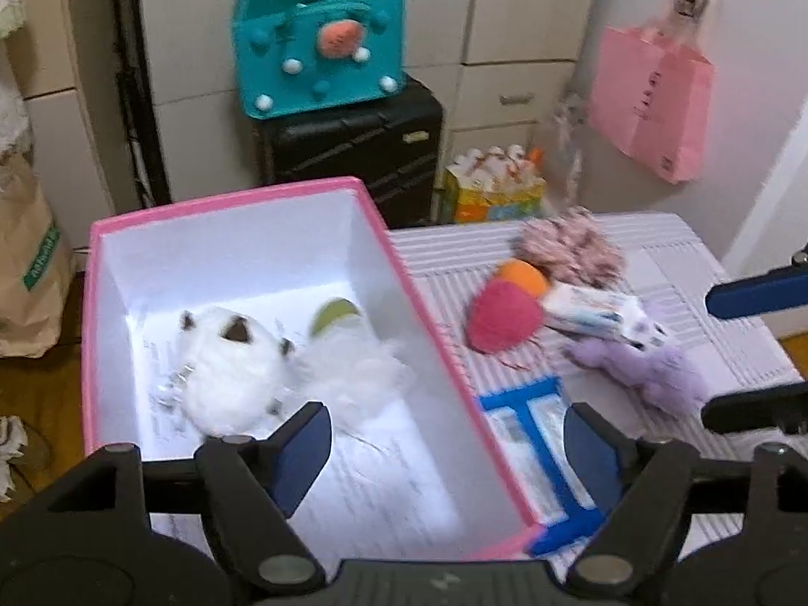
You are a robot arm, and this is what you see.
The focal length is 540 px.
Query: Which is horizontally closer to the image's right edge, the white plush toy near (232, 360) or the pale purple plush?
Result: The pale purple plush
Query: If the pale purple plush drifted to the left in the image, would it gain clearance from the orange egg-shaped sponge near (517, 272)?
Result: No
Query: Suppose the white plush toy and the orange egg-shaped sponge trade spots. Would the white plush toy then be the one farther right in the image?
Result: Yes
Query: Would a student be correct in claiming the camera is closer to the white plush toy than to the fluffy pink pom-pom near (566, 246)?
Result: Yes
